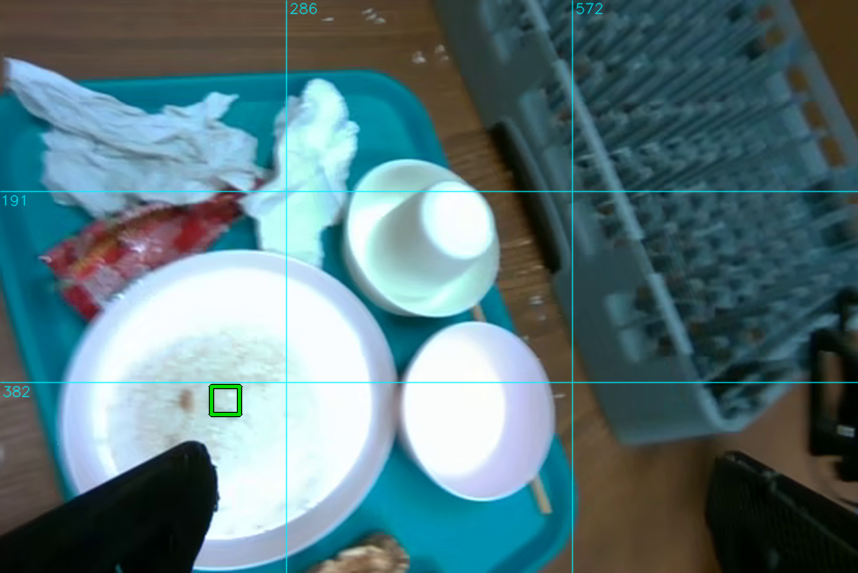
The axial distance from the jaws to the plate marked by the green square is 18 centimetres.
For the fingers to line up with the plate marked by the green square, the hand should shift 14 centimetres left.
